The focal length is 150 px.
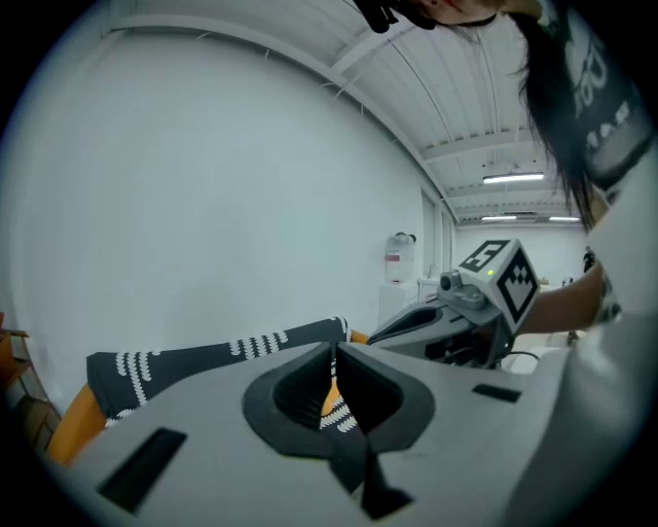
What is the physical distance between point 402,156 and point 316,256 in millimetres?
2176

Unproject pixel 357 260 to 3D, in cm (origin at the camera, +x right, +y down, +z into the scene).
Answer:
(22.3, -2.7, 129.2)

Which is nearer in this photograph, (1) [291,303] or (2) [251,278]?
(2) [251,278]

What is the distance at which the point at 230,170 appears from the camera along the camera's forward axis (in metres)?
0.661

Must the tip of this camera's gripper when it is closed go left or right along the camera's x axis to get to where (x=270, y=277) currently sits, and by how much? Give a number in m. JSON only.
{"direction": "left", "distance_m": 0.341}

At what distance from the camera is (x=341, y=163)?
1.159m

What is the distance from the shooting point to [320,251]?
3.439ft

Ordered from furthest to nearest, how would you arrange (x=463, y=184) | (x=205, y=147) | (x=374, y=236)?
(x=463, y=184), (x=374, y=236), (x=205, y=147)

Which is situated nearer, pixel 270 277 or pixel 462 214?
pixel 270 277

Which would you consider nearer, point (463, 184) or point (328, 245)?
point (328, 245)

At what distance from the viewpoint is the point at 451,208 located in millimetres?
3842

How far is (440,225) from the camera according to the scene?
340.6 cm

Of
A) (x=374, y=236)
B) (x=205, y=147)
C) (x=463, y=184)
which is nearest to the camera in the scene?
(x=205, y=147)

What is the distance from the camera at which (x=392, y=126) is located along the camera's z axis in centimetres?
146.2

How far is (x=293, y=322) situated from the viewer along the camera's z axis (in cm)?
92.1

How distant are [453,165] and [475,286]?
11.691 feet

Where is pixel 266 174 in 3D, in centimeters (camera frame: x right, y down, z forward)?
(-36.9, -51.9, 78.9)

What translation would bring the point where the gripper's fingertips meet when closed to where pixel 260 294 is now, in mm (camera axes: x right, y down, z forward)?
(-388, 114, 685)

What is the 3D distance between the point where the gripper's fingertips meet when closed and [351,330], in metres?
1.121

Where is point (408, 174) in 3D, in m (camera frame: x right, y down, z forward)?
(1.205, -1.389, 2.063)

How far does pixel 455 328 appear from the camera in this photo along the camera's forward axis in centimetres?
10.9

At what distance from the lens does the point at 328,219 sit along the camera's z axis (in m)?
1.085

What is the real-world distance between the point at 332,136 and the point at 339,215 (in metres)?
0.708

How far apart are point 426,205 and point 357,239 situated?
116.65 inches

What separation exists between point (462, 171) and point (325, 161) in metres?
3.169

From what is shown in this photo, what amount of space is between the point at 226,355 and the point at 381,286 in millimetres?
1387

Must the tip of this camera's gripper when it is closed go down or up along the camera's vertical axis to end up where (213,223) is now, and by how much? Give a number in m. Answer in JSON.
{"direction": "up", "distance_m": 0.248}
